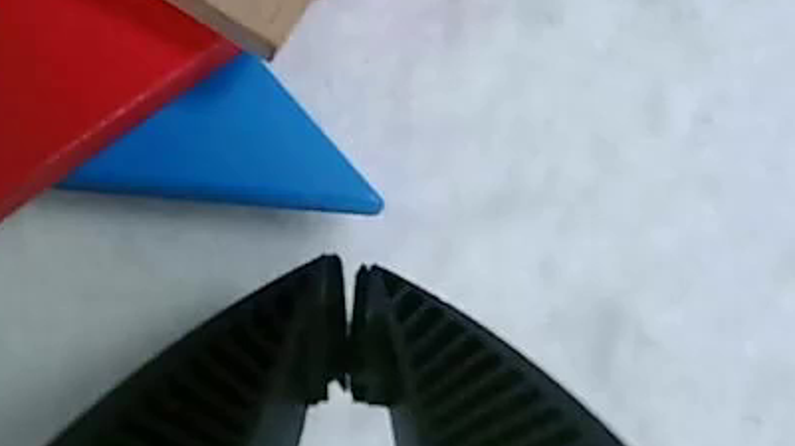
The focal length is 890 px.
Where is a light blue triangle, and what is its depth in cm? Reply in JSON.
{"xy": [225, 155], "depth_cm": 12.5}
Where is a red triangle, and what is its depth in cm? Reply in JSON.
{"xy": [78, 72], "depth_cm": 11.7}
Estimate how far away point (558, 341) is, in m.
0.14
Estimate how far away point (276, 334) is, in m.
0.11
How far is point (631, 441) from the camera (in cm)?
14.1
